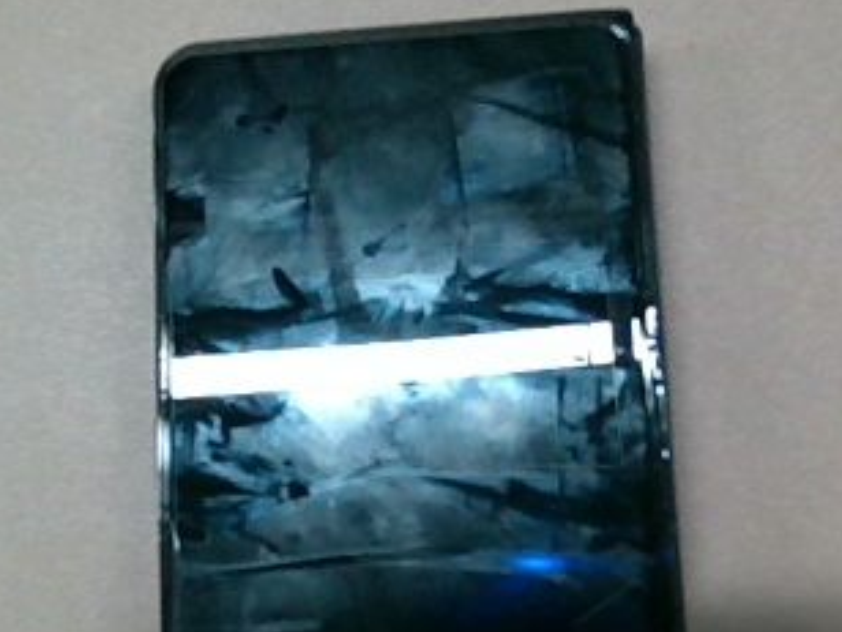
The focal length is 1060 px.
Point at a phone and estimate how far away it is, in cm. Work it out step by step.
Position in the image: (425, 597)
Endpoints: (161, 530), (672, 520)
Size in the image = √((672 − 161)² + (530 − 520)²) = 511 px
Physical size ≈ 7.0 cm
Depth = focal length × physical size / size in the image = 1060 × 7.0 / 511 = 14.5 cm
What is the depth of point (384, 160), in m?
0.149
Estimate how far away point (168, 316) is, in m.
0.149
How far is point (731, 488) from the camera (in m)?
0.159
